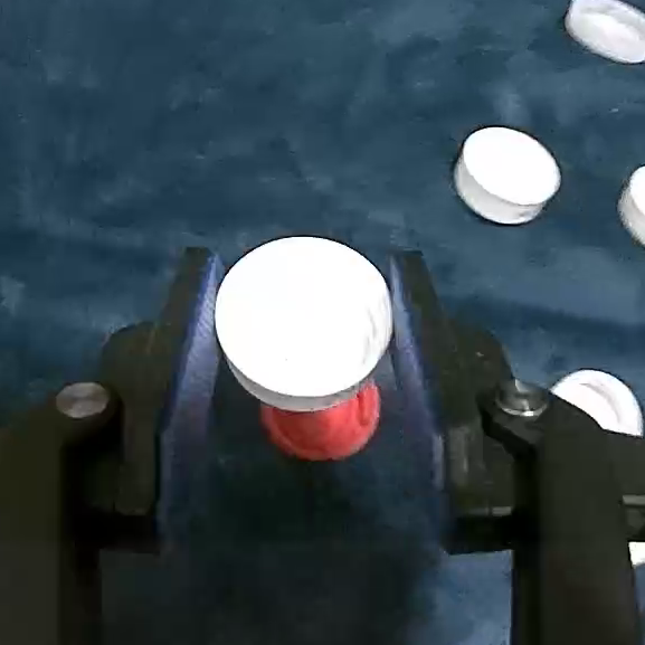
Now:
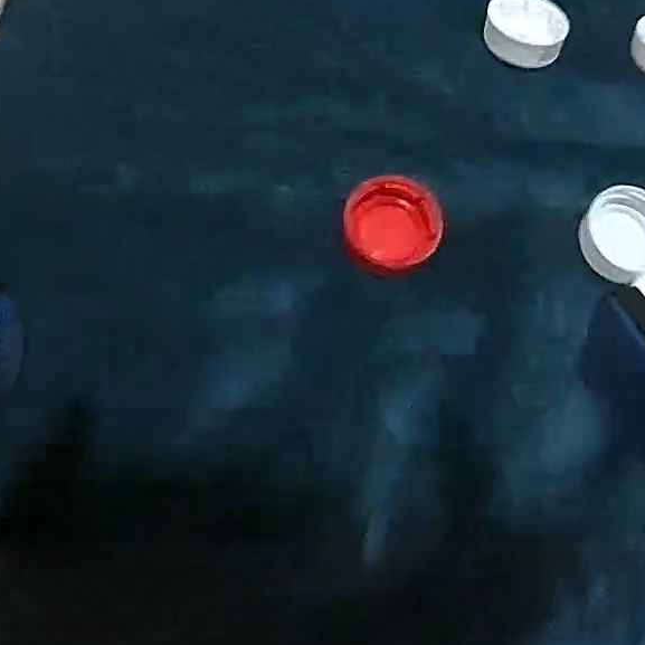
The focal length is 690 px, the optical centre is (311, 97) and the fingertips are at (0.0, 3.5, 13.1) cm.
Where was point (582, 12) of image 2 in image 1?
[570, 153]
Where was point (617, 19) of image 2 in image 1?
[608, 163]
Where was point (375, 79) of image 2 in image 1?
[320, 214]
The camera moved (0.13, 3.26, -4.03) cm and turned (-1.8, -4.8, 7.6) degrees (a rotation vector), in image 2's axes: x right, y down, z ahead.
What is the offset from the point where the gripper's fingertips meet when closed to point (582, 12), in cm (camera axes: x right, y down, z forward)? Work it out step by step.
In image 1: (570, 153)
Lens distortion: too large to triangulate
Estimated depth ≈ 26.0 cm
Right of the camera ≈ 10.9 cm
Down from the camera ≈ -3.4 cm
From the fingertips = (right, down, depth) - fingertips = (10.9, -3.4, 26.0) - (0.0, 3.5, 13.1) = (10.9, -6.9, 12.9) cm
Between the fingers? no
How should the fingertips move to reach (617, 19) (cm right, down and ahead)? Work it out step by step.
In image 1: (608, 163)
Lens distortion: too large to triangulate
Estimated depth ≈ 25.9 cm
Right of the camera ≈ 12.4 cm
Down from the camera ≈ -3.2 cm
From the fingertips = (right, down, depth) - fingertips = (12.4, -3.2, 25.9) - (0.0, 3.5, 13.1) = (12.4, -6.7, 12.8) cm
Between the fingers? no
